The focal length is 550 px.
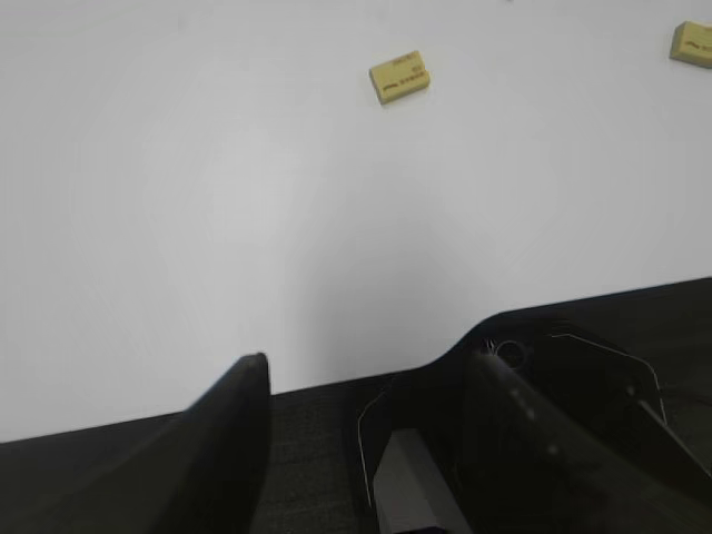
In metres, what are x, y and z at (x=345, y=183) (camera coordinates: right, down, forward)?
(-0.007, -0.039, 0.333)

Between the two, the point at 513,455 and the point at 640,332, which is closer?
the point at 513,455

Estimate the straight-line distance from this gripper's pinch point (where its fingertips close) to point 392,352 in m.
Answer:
0.208

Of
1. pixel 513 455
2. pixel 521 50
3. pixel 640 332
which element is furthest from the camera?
pixel 640 332

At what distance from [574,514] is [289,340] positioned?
0.870 ft

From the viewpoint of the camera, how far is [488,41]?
13.62 inches

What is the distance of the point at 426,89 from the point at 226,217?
0.479ft

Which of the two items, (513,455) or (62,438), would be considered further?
(62,438)

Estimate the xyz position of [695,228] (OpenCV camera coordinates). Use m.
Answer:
(0.211, -0.011, 0.343)

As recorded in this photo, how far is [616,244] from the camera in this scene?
1.112ft

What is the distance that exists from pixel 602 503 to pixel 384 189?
275 millimetres

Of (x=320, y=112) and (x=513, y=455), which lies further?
(x=320, y=112)

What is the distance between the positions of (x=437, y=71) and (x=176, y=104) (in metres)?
0.161

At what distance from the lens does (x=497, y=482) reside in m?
0.099

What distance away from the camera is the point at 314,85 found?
1.105 ft

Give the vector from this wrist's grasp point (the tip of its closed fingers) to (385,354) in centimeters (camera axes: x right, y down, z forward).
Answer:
(1.5, 2.8, 20.5)

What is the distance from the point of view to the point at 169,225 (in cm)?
32.4

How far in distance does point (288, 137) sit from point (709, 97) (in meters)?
0.268

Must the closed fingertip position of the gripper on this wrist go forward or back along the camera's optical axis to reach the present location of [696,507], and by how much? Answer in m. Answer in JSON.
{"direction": "back", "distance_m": 0.054}

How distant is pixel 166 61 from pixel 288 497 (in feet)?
3.306

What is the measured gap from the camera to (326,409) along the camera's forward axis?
113.4cm

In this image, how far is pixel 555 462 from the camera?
3.05 inches

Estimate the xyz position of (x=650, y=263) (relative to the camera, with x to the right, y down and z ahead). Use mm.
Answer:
(181, 10, 339)

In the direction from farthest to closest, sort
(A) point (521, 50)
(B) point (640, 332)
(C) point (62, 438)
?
(B) point (640, 332) → (A) point (521, 50) → (C) point (62, 438)

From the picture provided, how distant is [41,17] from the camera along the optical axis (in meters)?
0.330

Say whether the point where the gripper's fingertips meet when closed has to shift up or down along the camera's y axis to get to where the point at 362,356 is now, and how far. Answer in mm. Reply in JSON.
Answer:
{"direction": "down", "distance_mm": 29}

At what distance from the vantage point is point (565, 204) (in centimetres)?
34.0
